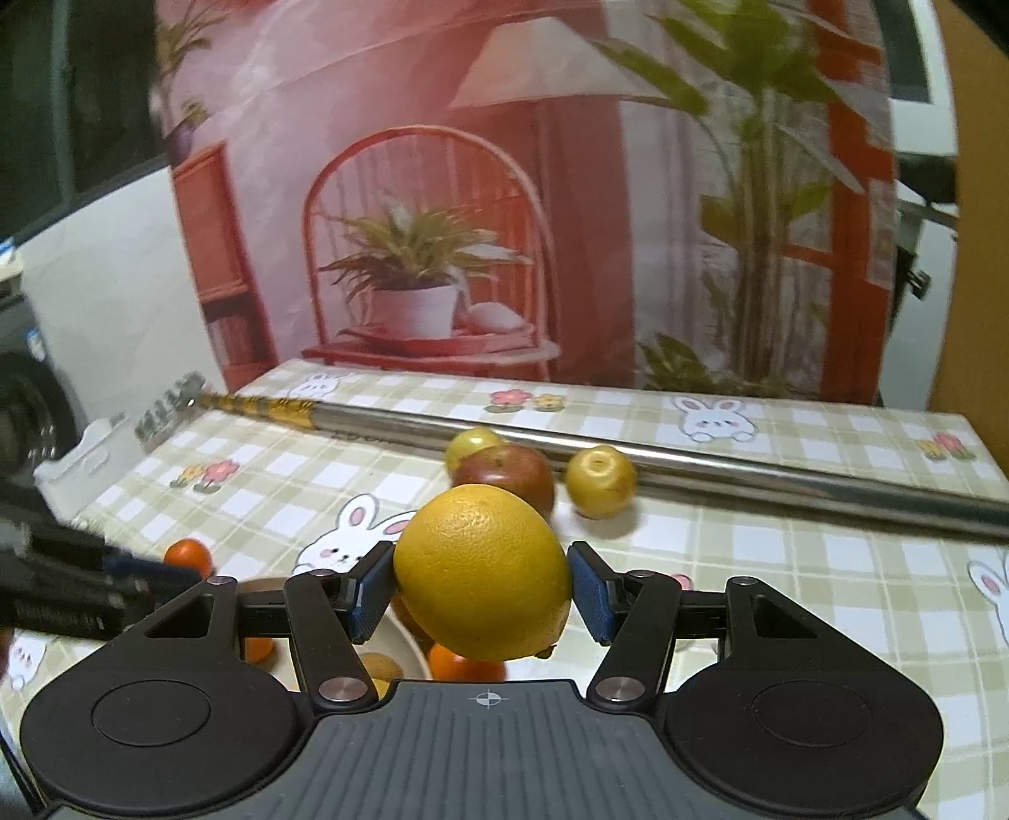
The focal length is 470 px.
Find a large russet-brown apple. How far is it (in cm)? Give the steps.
Pixel: (516, 468)
Edge pixels: (465, 457), (554, 489)
Size in pixels = √((554 - 465)² + (489 - 457)²) = 95 px
Actual size ≈ 5.8 cm
Depth = focal length · actual size / size in pixels = 470 · 5.8 / 95 = 28.7 cm
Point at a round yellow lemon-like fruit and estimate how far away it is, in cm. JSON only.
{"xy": [478, 562], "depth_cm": 11.8}
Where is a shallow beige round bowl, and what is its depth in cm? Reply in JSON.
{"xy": [390, 639], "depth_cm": 21.8}
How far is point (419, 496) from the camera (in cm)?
35.1
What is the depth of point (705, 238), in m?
0.521
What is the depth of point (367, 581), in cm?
10.5
